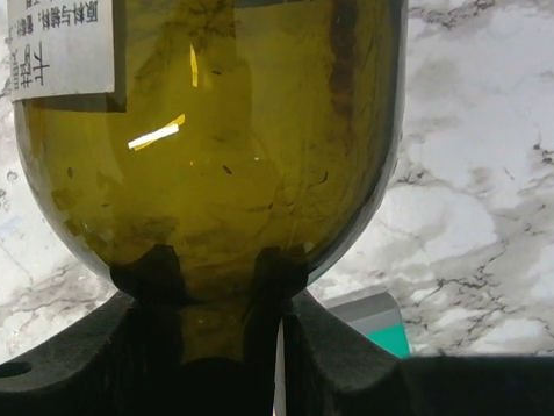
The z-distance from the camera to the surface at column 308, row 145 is 3 inches.
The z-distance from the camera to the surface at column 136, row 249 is 3 inches.
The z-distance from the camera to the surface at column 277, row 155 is 3 inches.
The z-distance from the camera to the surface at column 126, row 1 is 3 inches.
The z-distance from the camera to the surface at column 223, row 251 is 3 inches.
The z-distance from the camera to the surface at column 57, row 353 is 3 inches.
